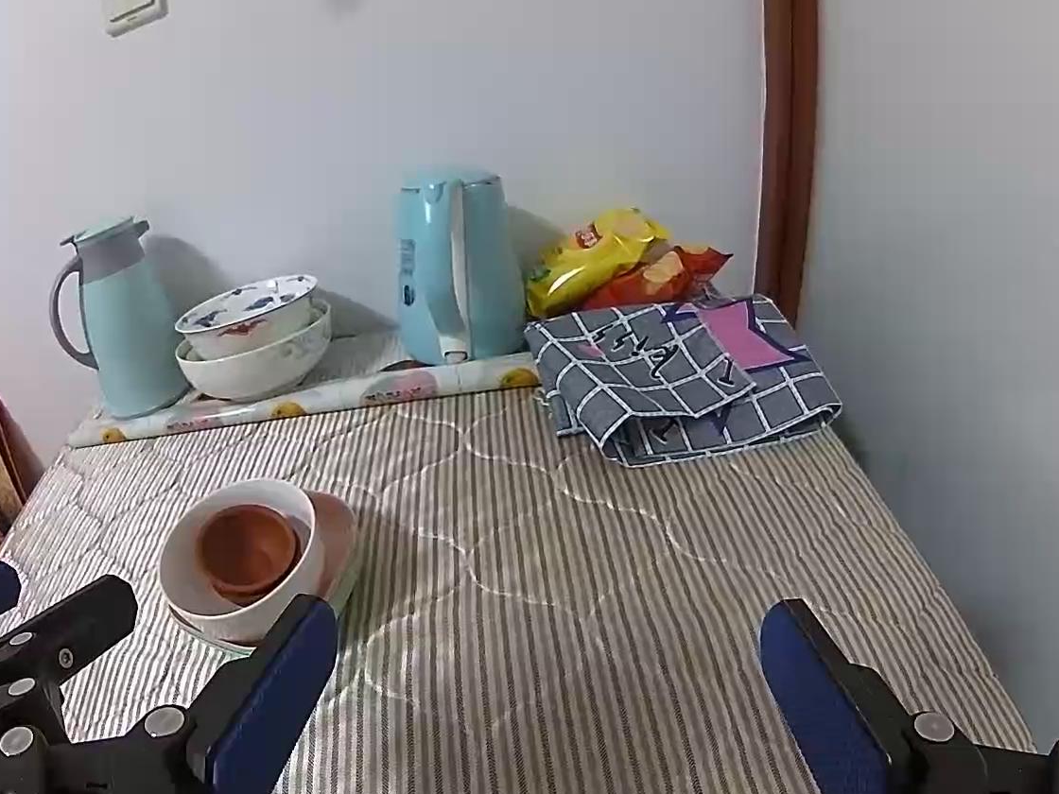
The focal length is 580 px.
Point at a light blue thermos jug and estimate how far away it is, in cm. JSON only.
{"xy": [445, 254], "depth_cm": 50.9}
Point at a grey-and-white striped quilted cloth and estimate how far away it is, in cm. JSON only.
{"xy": [546, 758], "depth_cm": 29.9}
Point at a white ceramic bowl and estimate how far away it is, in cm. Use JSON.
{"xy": [267, 370], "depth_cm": 55.7}
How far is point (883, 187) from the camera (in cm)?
51.6
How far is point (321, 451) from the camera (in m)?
0.536
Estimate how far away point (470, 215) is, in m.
0.550
